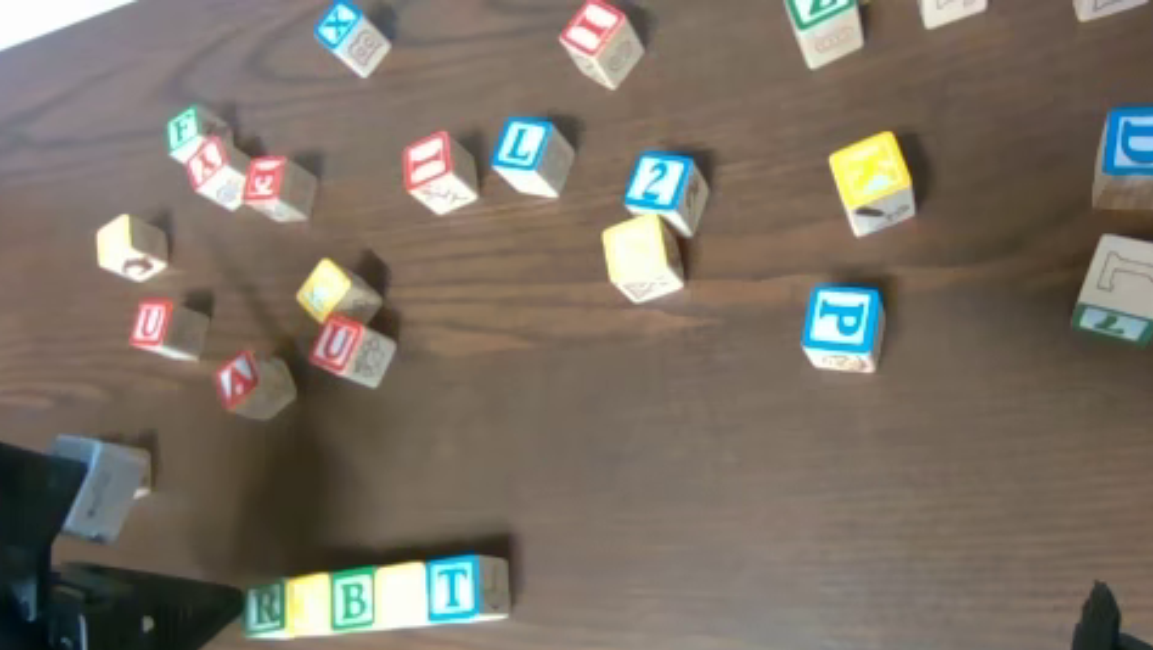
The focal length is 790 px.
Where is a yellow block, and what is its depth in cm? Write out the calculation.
Position in the image: (872, 174)
Opposite edges: (838, 182), (902, 158)
Size in pixels = √((902 - 838)² + (182 - 158)²) = 68 px
True size ≈ 2.9 cm
Distance from the camera = focal length × true size / size in pixels = 790 × 2.9 / 68 = 33.7 cm
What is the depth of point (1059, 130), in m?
0.36
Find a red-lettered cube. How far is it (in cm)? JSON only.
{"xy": [169, 327], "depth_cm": 50.2}
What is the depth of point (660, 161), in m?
0.39
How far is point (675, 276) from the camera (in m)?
0.39
